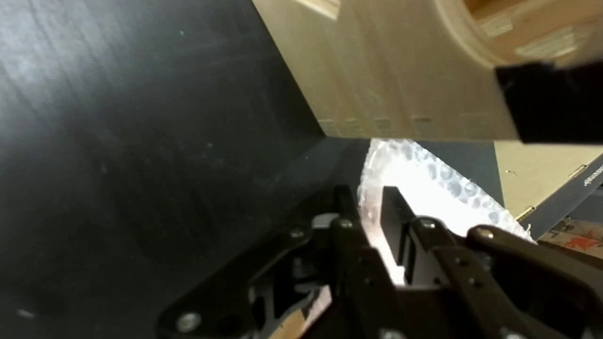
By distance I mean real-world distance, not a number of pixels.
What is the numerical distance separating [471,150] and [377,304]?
0.648 feet

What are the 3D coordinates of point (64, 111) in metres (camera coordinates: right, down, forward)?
(-0.084, -0.021, 0.121)

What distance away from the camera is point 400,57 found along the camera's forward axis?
0.366 feet

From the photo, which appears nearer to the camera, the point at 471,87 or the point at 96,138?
the point at 471,87

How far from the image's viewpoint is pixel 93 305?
13.0cm

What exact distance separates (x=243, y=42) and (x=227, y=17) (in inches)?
0.46

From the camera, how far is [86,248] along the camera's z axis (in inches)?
5.03

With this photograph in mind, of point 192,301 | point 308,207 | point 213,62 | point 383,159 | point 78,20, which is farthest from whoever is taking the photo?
point 383,159

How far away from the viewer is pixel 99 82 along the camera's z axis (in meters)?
0.126

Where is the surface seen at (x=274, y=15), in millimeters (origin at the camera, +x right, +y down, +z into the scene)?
(-12, -65, 146)

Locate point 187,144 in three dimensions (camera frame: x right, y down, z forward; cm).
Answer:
(-4.9, -1.1, 14.3)

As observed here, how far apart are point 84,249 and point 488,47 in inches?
5.82

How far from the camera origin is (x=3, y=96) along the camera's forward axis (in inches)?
4.42

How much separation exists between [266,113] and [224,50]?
0.106 feet

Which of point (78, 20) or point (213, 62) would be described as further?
point (213, 62)

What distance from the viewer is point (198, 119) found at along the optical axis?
14.5 centimetres

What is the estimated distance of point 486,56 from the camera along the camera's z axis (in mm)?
91

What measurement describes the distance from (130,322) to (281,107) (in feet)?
0.363

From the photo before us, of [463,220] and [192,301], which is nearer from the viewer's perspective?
[192,301]

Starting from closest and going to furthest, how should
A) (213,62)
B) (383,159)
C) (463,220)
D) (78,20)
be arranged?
1. (78,20)
2. (213,62)
3. (383,159)
4. (463,220)

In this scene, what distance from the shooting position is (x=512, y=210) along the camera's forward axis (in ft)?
1.441

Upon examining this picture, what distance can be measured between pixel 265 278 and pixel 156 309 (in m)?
0.071

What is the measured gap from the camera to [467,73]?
0.097 meters
